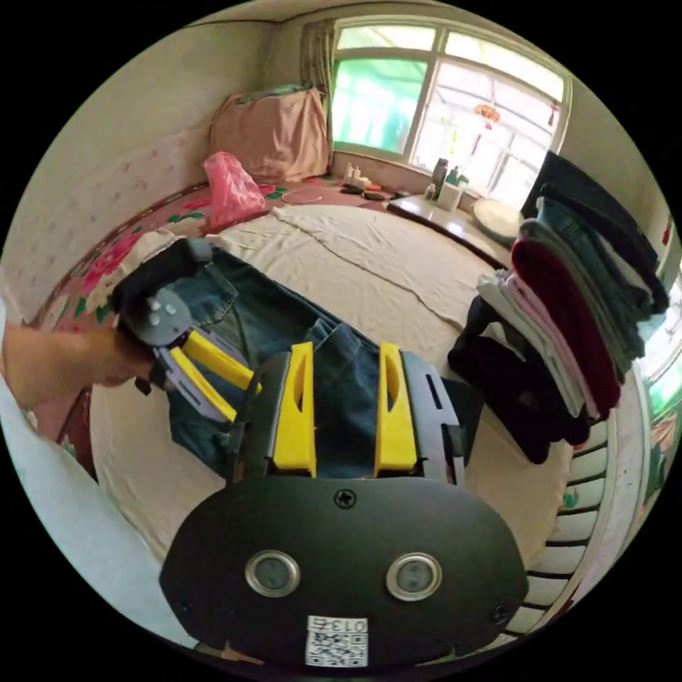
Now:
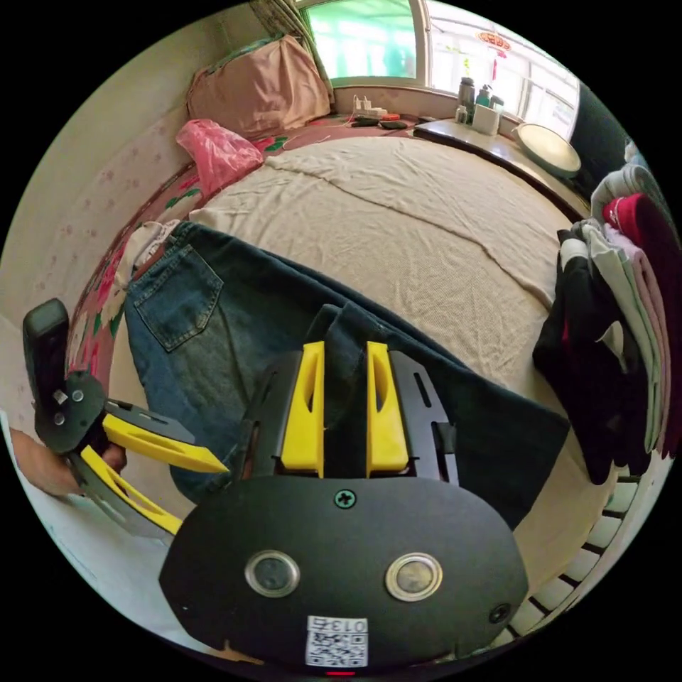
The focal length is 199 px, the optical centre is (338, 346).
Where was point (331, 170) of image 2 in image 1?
[321, 231]
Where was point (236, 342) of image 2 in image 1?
[246, 332]
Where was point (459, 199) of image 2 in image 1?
[406, 263]
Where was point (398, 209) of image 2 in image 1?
[363, 267]
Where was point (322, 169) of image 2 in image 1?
[314, 229]
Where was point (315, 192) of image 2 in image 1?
[307, 246]
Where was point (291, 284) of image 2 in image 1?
[290, 302]
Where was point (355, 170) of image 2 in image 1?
[337, 235]
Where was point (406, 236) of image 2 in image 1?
[364, 285]
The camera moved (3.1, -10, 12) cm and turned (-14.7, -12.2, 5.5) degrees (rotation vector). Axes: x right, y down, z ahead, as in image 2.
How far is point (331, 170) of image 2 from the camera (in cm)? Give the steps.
Same point in image 1: (321, 231)
Lens distortion: too large to triangulate
Depth by eye ≈ 37.4 cm
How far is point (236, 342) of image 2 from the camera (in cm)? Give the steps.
Same point in image 1: (246, 332)
Lens distortion: too large to triangulate
Depth by eye ≈ 24.2 cm
